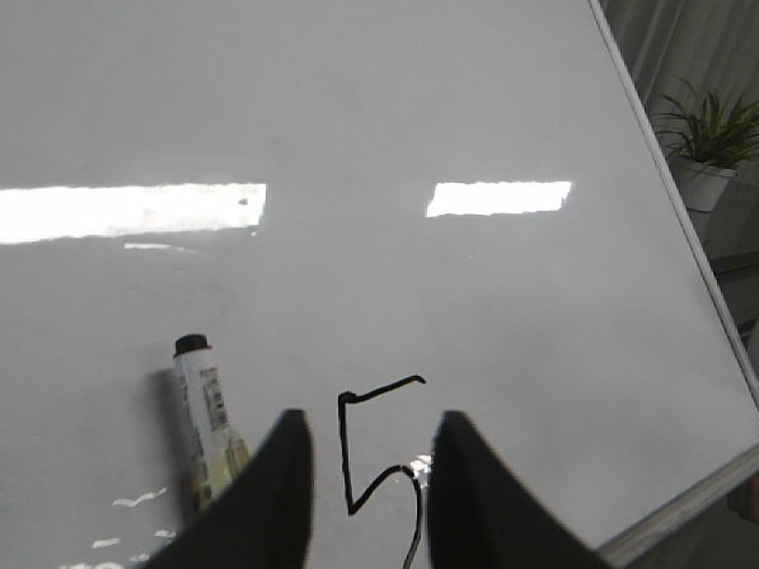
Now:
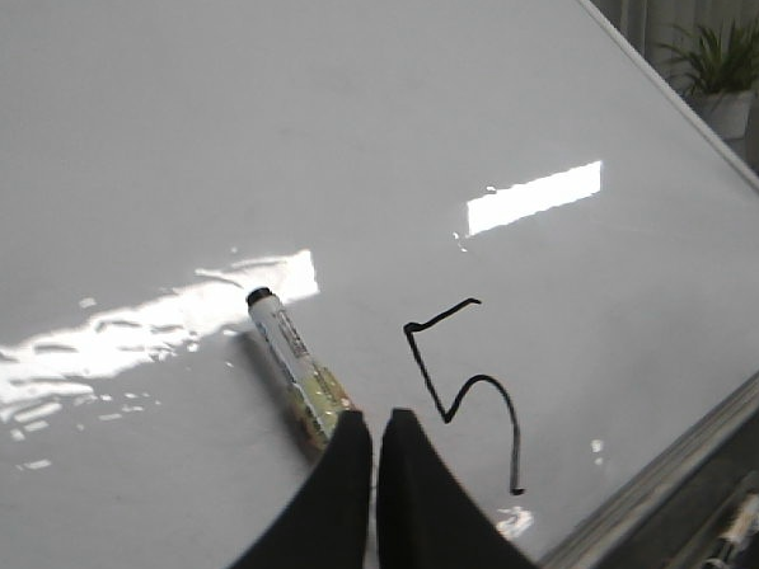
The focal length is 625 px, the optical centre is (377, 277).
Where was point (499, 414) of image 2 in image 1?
[405, 513]
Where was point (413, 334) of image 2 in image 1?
[346, 406]
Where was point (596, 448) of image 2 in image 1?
hidden
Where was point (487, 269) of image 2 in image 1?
[441, 345]
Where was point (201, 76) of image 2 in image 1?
[204, 42]
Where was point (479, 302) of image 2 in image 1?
[424, 382]
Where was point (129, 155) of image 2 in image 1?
[92, 119]
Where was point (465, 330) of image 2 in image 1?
[400, 411]
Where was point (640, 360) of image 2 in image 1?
[557, 475]
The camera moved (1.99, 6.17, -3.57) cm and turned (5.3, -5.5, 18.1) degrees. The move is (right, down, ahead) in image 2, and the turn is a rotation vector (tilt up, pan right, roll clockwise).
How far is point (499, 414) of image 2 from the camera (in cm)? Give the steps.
Match in image 1: (405, 513)
Lens distortion: small
With the camera's turn undone = (405, 513) rotated by (-5.3, 5.5, -18.1) degrees = (553, 553)
Disparity in y = 553 - 414 = 139 px
Pixels from centre = 553 - 277 = 276 px
Depth = (focal length × move down - pixels from centre × move ahead) / disparity = (625 × 6.17 - 276 × (-3.57)) / 139 = (3856.25 - (-985.32)) / 139 = 4841.57 / 139 = 34.8 cm
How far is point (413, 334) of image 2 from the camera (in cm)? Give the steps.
Match in image 1: (346, 406)
Lens distortion: small
With the camera's turn undone = (346, 406) rotated by (-5.3, 5.5, -18.1) degrees = (457, 461)
Disparity in y = 461 - 334 = 127 px
Pixels from centre = 461 - 277 = 184 px
Depth = (focal length × move down - pixels from centre × move ahead) / disparity = (625 × 6.17 - 184 × (-3.57)) / 127 = (3856.25 - (-656.88)) / 127 = 4513.13 / 127 = 35.5 cm
